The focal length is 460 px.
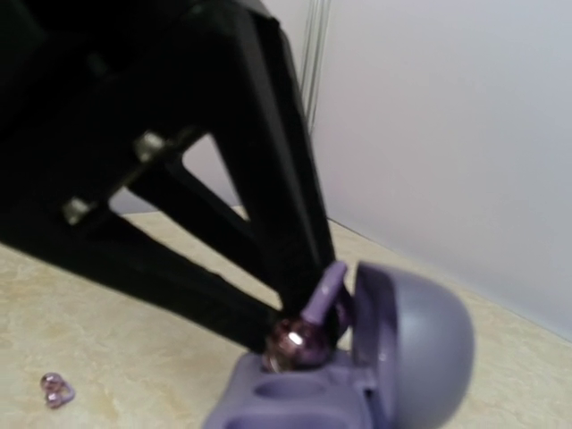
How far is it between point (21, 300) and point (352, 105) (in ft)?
2.188

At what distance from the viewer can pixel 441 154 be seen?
2.347ft

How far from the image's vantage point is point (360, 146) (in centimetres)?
86.1

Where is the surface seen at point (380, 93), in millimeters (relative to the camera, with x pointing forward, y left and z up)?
(810, -181, 222)

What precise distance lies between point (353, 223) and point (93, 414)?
25.78 inches

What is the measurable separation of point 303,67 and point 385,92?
0.712 ft

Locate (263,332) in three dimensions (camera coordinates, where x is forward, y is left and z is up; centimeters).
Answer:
(10.1, 0.4, -2.7)

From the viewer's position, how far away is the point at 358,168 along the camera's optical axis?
0.870m

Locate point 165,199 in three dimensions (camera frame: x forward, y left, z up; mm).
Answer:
(135, 35, 5)

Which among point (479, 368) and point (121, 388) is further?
point (479, 368)

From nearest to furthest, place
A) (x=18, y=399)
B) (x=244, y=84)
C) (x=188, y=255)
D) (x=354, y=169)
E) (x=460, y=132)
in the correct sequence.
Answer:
(x=244, y=84) < (x=18, y=399) < (x=188, y=255) < (x=460, y=132) < (x=354, y=169)

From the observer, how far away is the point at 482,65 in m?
0.641

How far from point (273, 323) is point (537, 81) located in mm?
632

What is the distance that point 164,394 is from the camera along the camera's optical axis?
35.5 cm

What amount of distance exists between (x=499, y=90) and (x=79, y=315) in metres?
0.630

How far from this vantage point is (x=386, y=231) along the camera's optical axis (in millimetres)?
822

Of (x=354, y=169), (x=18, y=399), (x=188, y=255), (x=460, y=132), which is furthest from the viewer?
(x=354, y=169)

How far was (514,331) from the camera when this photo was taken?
535 mm

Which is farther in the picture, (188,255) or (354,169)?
(354,169)

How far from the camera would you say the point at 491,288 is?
0.656 m

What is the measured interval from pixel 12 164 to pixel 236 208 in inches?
30.72

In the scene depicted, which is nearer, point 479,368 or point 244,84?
point 244,84

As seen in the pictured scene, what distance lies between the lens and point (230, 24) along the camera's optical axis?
0.229ft
